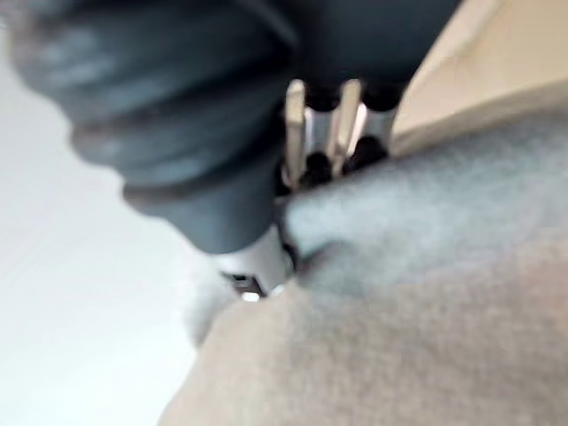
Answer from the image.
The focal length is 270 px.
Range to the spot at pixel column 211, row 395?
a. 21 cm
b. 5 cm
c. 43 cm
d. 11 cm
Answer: d
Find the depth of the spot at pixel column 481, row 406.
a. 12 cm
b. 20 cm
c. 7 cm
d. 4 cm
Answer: c
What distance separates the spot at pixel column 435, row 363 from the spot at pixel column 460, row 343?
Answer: 1 cm
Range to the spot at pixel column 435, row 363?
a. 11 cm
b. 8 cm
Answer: b
